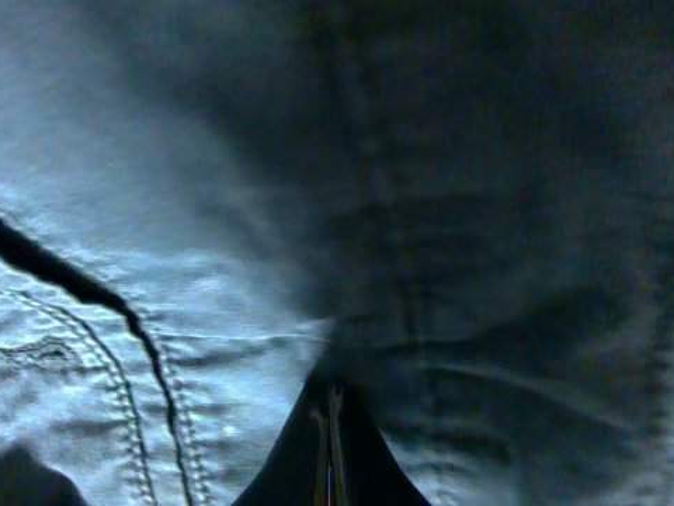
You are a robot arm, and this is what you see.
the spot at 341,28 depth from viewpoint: 6.2 cm
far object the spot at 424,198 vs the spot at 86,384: The spot at 86,384
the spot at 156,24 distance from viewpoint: 6.5 cm
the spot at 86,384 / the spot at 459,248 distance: 8.6 cm
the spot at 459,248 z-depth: 7.7 cm
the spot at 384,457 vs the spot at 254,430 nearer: The spot at 384,457
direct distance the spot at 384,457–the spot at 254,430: 4.3 cm
